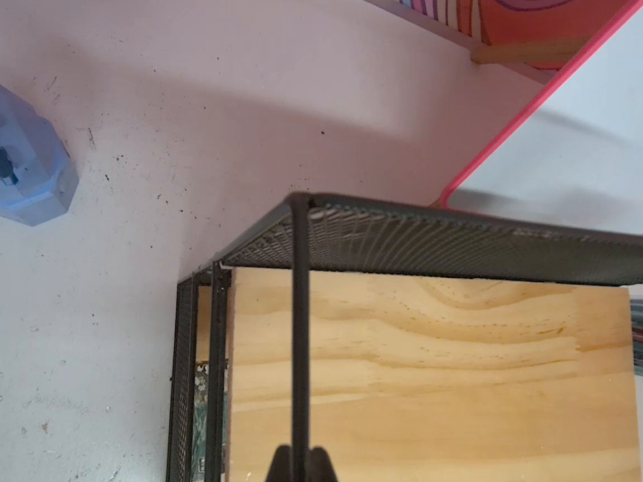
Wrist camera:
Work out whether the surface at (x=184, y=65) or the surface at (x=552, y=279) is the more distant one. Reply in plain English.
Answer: The more distant is the surface at (x=184, y=65).
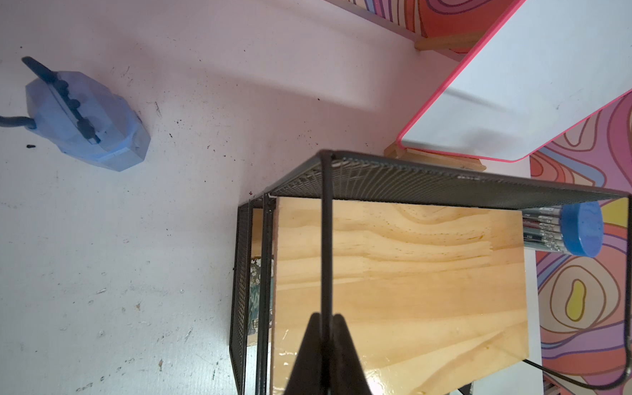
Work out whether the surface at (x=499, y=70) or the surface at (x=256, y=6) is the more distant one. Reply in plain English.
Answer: The more distant is the surface at (x=256, y=6).
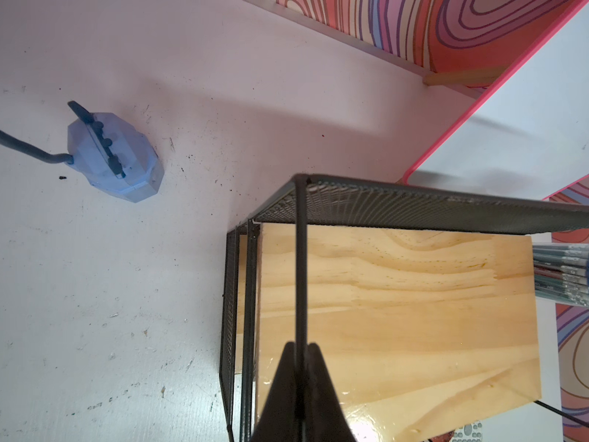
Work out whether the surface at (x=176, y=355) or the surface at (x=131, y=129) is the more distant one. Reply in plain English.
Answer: The more distant is the surface at (x=176, y=355).
